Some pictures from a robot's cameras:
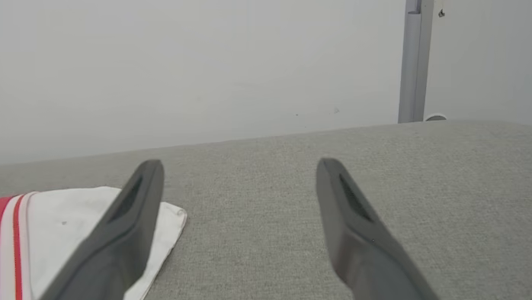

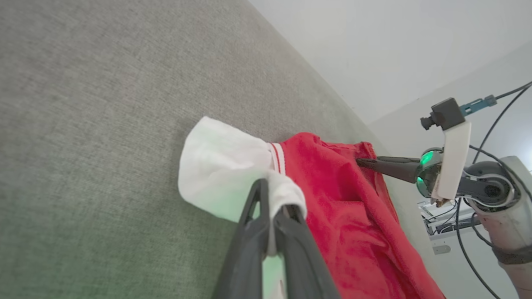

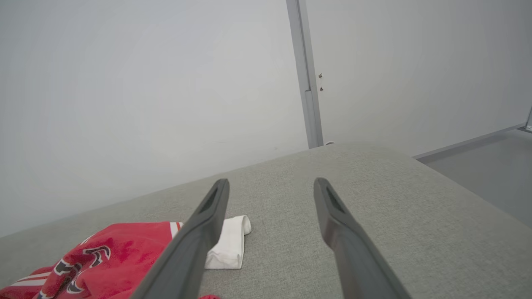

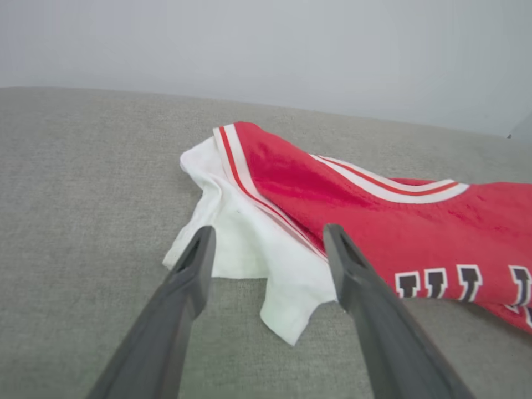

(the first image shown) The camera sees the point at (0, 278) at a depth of 0.226 meters.
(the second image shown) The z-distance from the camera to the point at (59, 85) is 0.117 meters.
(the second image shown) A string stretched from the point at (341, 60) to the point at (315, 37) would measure 0.100 meters.
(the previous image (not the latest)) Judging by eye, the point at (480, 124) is 0.829 meters from the camera.
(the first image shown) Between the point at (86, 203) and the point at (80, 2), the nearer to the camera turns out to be the point at (86, 203).
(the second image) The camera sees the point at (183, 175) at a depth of 0.139 meters.
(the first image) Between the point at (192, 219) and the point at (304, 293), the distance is 0.115 meters.
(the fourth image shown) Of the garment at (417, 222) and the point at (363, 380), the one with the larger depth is the garment at (417, 222).
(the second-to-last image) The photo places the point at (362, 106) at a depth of 0.693 meters.
